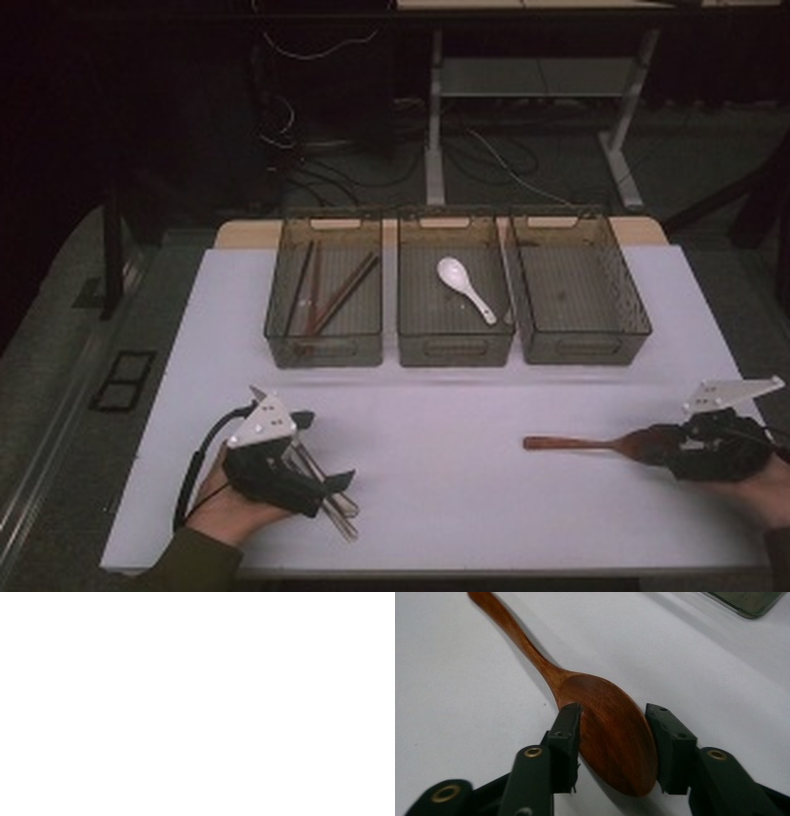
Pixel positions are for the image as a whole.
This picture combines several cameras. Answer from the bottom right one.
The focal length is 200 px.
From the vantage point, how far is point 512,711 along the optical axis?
0.400 feet

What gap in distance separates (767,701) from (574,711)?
112 mm

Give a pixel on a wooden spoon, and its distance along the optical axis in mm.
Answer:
[600,728], 88 mm

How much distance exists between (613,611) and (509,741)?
0.369 ft

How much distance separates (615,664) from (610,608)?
4.7 centimetres

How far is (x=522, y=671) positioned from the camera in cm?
13.2

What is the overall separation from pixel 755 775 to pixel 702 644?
0.081m

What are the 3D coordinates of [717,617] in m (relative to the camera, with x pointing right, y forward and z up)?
(0.086, 0.137, 0.059)

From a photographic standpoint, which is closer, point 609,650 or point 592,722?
point 592,722

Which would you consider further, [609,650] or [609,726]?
[609,650]

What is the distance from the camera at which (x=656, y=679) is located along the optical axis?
0.125 meters

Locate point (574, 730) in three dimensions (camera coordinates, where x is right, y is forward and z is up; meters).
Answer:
(-0.006, 0.072, -0.009)

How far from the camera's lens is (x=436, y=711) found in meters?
0.125

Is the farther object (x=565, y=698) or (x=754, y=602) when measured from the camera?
(x=754, y=602)

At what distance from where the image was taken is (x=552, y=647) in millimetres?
137

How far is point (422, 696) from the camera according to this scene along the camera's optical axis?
130 mm

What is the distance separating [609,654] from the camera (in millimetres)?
132

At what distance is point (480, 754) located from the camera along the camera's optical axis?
0.114 m
